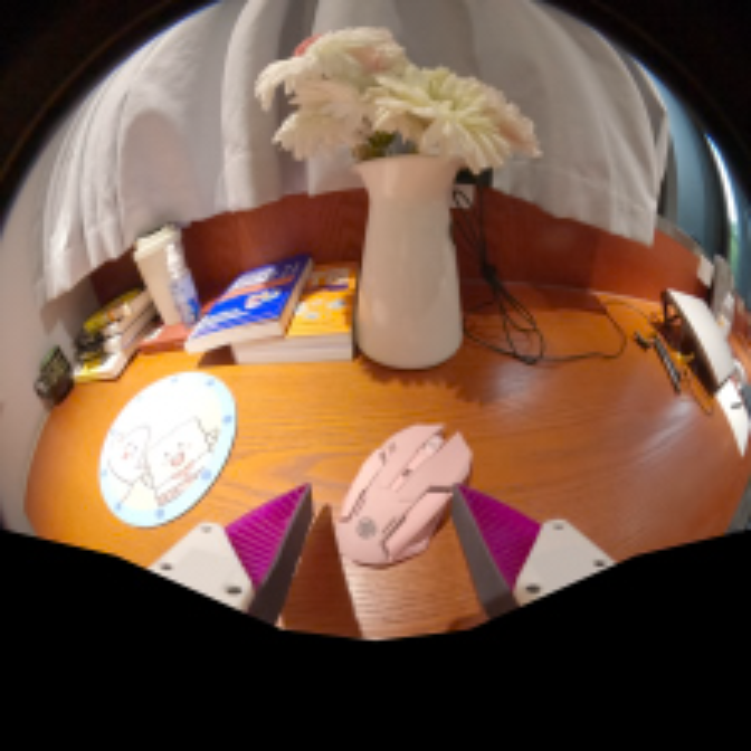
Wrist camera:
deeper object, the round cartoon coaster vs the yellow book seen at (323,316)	the yellow book
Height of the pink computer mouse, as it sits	4.0 centimetres
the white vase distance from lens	28.1 centimetres
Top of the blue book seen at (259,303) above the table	6.3 centimetres
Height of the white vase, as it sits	20.9 centimetres
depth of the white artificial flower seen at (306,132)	17.3 centimetres
